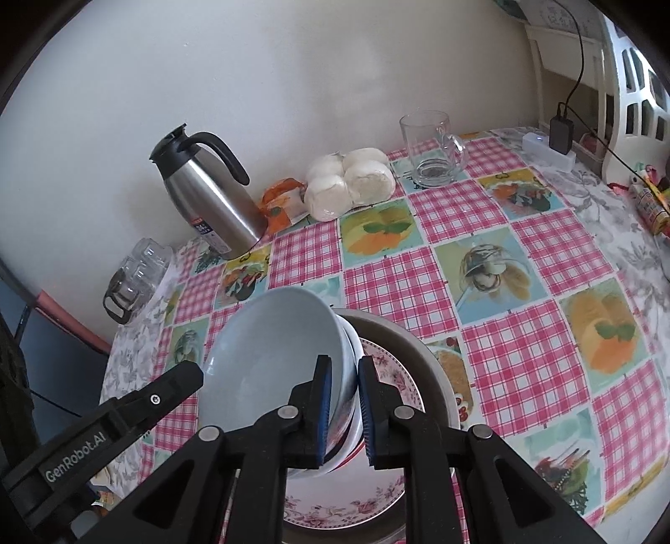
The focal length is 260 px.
- range to point column 196, row 344: 39 cm
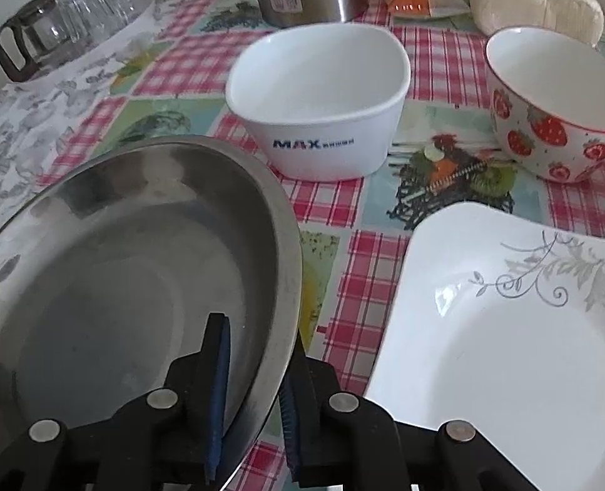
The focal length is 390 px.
- range to point column 206, row 300: 17 cm
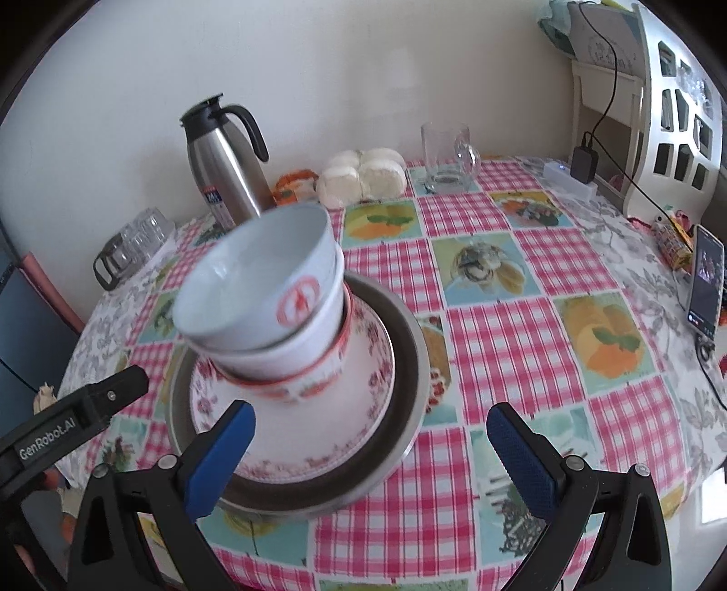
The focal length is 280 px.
- range to point column 139, row 351: 35 cm
